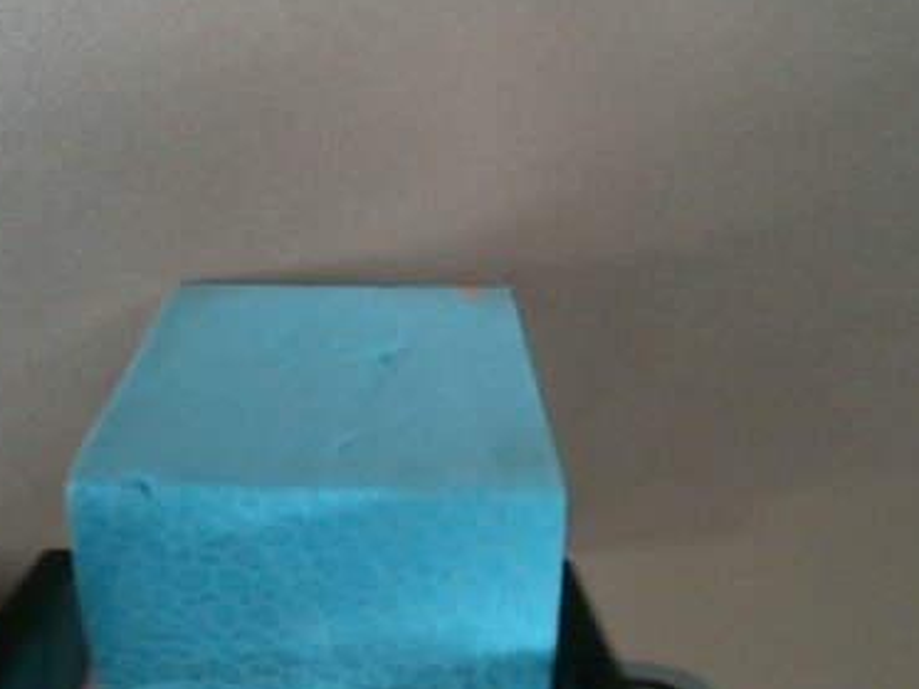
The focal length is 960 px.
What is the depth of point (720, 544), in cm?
18.2
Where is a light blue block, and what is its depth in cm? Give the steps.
Position in the image: (317, 502)
Endpoints: (74, 559), (558, 564)
Size in pixels = √((558 − 74)² + (564 − 559)²) = 484 px
Real size ≈ 5.8 cm
Distance from the camera = focal length × real size / size in pixels = 960 × 5.8 / 484 = 11.5 cm
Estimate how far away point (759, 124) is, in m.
0.151
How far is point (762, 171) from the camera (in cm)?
15.4
